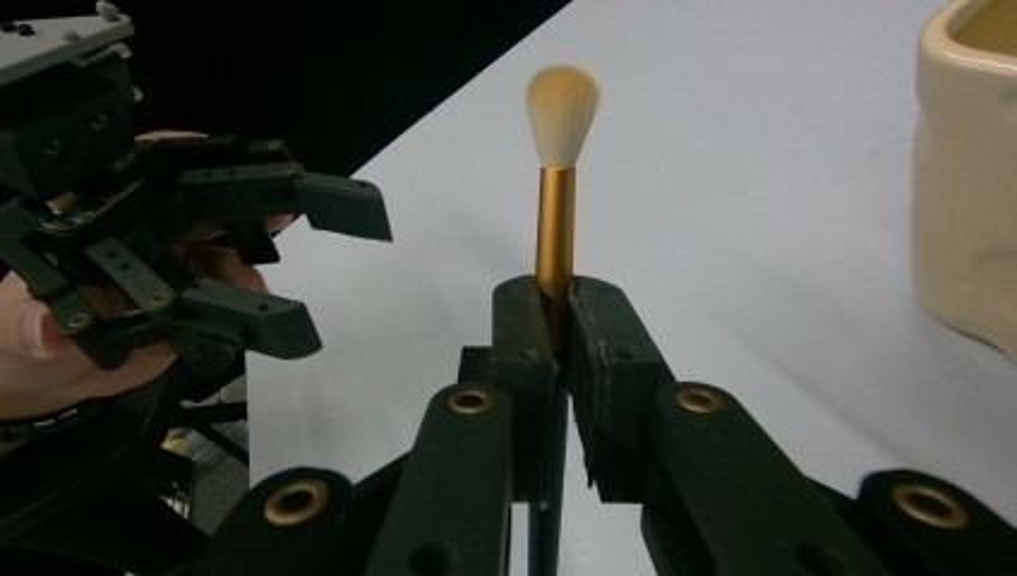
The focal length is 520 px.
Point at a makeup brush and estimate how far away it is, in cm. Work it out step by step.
Pixel: (562, 94)
Opposite edges: (563, 66), (563, 349)
Apparent size = 349 - 66 = 283 px
True size: about 4.4 cm
Depth = focal length * true size / apparent size = 520 * 4.4 / 283 = 8.1 cm
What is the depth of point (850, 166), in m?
0.244
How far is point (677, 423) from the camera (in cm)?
6.4
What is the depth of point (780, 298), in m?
0.221
